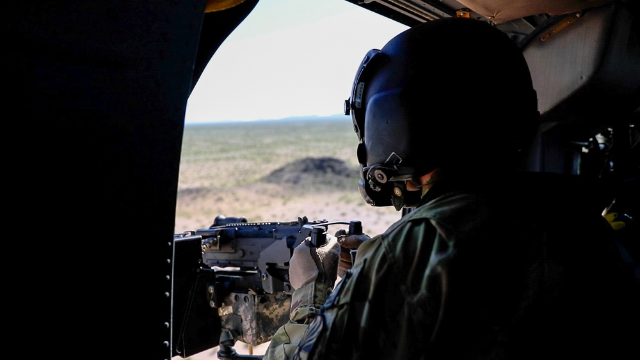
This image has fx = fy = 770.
width of the dark gray helmet at (439, 104)	0.2 m
width across the tan glove at (314, 263)	0.1 m
foreground pick, the dark gray helmet at (439, 104) vs the tan glove at (314, 263)	the dark gray helmet
